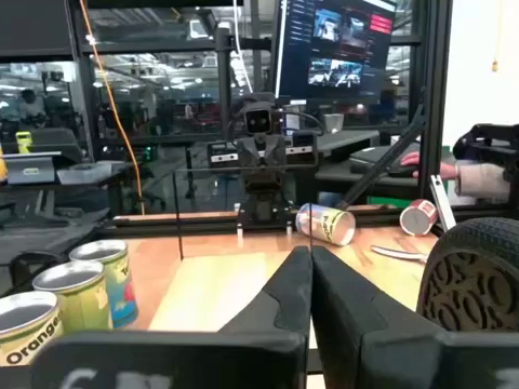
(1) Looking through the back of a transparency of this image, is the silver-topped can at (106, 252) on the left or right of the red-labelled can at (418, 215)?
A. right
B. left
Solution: A. right
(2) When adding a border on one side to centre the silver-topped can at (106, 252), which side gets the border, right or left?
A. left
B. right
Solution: A. left
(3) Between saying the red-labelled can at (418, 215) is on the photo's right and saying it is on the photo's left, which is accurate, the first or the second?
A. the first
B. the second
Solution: A. the first
